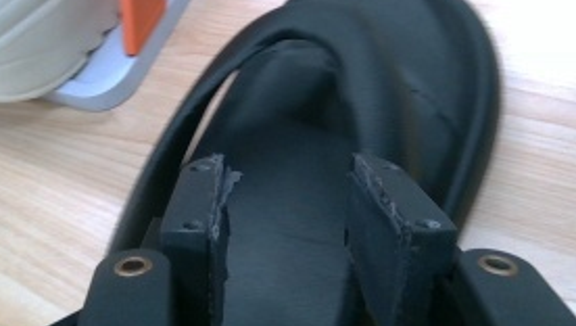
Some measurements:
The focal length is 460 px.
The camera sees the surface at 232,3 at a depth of 26.5cm.
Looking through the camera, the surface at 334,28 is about 16.5cm away.
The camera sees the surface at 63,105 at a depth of 24.9cm.
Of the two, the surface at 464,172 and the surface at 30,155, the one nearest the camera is the surface at 464,172.
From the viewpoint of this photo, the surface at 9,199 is 22.3cm away.
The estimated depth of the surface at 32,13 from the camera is 20.9cm.
